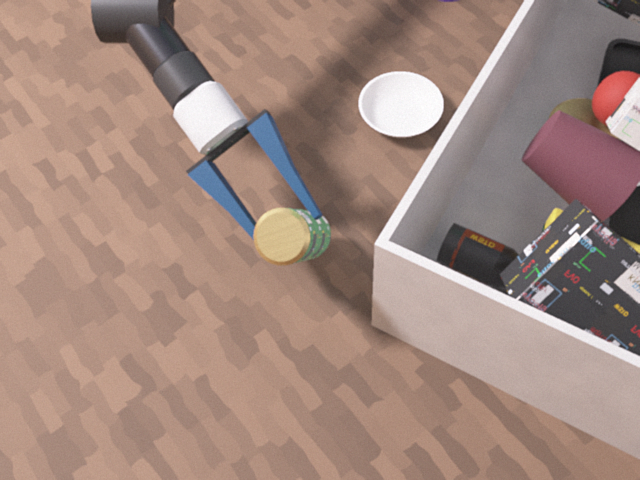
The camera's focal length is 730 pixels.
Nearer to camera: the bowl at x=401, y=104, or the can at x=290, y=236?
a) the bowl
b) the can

b)

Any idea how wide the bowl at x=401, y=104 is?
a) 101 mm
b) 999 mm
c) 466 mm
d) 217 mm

a)

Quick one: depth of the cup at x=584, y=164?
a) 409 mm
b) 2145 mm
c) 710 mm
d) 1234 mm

c)

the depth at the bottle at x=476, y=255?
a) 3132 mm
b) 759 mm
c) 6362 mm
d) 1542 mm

b)

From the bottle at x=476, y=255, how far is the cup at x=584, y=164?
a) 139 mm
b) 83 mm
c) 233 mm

a)

